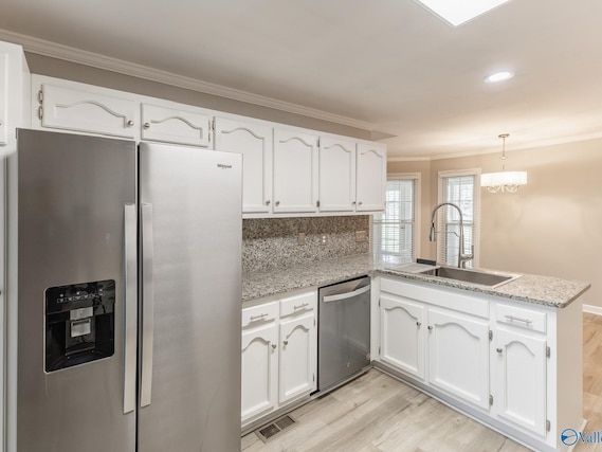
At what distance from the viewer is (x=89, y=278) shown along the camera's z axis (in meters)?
1.18

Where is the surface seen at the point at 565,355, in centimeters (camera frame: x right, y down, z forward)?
(151, 74, 187)

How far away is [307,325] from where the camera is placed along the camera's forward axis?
88.9 inches

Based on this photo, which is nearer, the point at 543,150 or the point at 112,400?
the point at 112,400

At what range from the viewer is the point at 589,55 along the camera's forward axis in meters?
1.98

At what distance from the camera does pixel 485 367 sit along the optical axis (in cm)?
210

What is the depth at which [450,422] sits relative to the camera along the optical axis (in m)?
2.16

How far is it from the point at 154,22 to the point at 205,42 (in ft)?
0.91

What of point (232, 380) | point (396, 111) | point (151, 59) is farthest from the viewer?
point (396, 111)

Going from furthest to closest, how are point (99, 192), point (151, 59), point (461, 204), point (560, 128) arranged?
point (461, 204), point (560, 128), point (151, 59), point (99, 192)

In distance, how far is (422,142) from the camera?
182 inches

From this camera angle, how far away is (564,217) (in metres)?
4.45

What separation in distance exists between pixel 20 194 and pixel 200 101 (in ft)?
5.04

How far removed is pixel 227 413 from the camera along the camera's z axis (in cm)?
160

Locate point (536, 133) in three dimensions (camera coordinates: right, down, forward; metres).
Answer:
(2.98, -1.17, 4.15)

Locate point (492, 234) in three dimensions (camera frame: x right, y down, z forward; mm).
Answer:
(3060, 136, 5213)

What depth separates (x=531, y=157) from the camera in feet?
15.7

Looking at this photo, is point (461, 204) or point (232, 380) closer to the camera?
point (232, 380)

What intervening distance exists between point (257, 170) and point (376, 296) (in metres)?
1.48

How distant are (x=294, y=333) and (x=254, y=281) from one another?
0.47 meters

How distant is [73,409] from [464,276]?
8.73 ft

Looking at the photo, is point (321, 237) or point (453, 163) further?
point (453, 163)

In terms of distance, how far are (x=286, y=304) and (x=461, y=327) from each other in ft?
3.98
